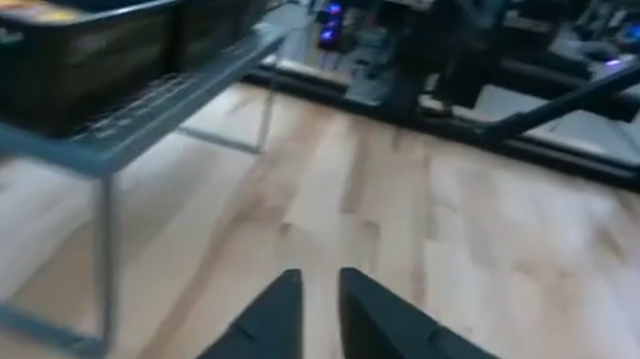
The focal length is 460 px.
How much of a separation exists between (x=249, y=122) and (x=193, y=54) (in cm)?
28.9

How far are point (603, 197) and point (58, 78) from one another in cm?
66.2

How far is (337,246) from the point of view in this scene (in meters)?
0.399

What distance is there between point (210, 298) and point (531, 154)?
21.06 inches

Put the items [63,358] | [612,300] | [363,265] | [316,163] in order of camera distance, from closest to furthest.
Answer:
[63,358]
[363,265]
[612,300]
[316,163]

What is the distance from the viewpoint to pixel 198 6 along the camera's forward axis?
0.882ft

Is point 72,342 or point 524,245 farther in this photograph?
point 524,245

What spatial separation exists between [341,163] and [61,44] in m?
0.397

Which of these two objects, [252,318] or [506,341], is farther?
[506,341]

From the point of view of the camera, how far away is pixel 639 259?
50.4 centimetres

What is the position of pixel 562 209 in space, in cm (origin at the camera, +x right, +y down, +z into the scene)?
(28.8, 3.7, 56.8)

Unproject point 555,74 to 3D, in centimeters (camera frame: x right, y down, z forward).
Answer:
(46.3, -20.7, 95.7)

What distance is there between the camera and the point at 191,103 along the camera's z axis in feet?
0.886

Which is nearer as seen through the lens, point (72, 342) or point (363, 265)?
point (72, 342)

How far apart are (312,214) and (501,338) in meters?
0.189

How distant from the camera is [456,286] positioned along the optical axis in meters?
0.390

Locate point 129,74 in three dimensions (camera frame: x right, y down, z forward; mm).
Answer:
(-97, -53, 228)

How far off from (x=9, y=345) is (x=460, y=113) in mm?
650

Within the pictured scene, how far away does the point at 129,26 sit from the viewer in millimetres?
208

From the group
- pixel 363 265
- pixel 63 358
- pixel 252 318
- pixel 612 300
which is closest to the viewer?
pixel 252 318

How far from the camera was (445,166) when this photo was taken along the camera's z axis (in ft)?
1.980

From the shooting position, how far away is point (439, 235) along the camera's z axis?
0.455 meters

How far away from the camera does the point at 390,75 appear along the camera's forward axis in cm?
67.2
